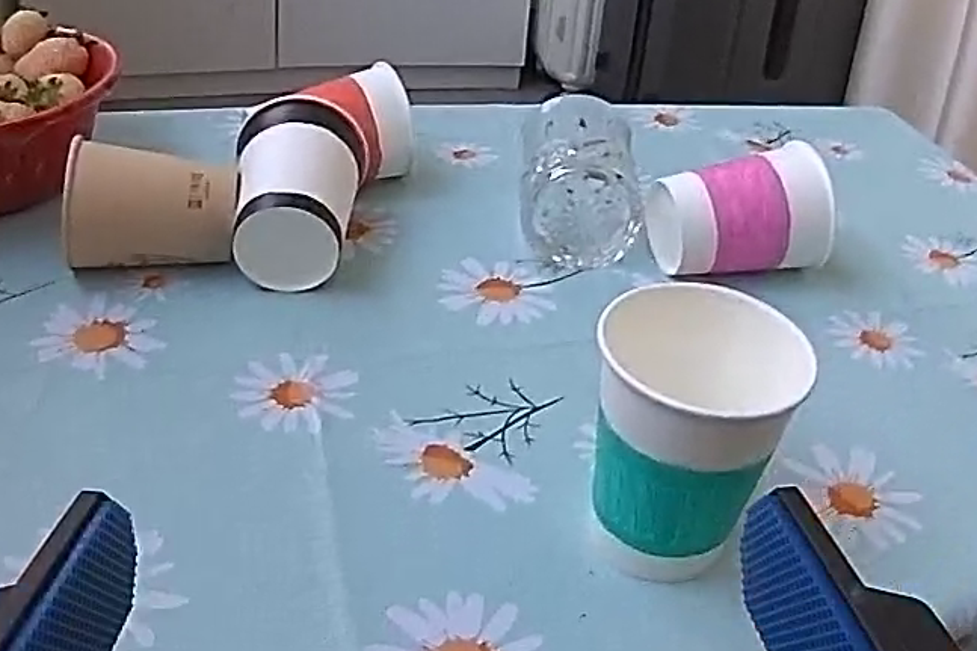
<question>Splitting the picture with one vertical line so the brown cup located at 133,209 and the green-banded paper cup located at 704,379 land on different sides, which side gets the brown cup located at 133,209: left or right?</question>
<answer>left</answer>
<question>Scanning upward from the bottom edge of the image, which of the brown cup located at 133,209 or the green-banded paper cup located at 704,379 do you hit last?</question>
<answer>the brown cup</answer>
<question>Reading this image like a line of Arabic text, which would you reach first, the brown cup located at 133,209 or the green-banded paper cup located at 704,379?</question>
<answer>the green-banded paper cup</answer>
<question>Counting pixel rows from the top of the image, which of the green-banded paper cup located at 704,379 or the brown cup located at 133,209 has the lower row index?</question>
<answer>the brown cup</answer>
